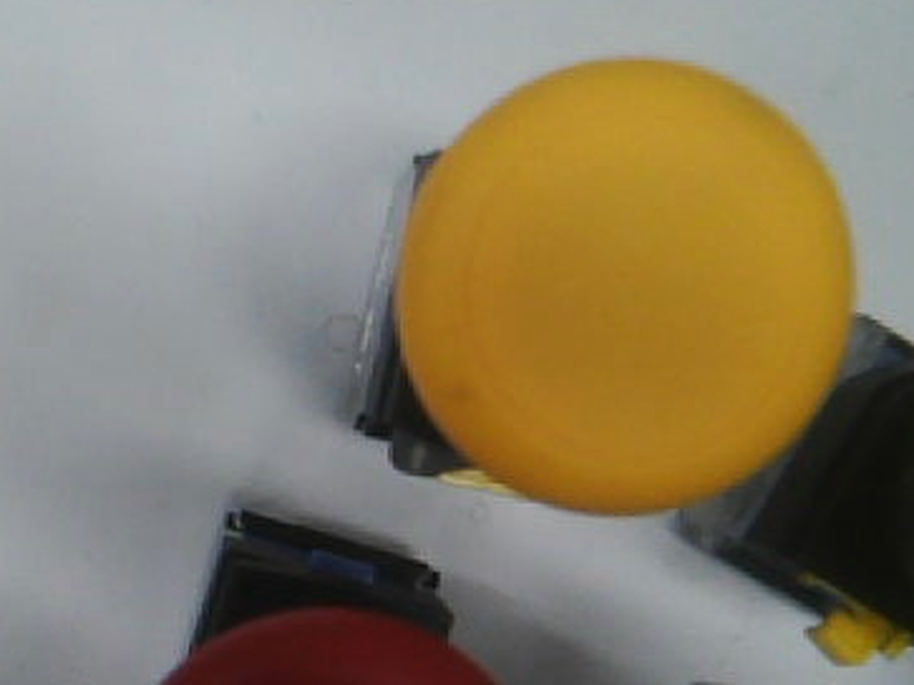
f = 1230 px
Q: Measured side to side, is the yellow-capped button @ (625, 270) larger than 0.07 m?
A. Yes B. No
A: B.
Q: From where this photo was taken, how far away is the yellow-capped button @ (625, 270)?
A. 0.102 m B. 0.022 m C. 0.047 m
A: A.
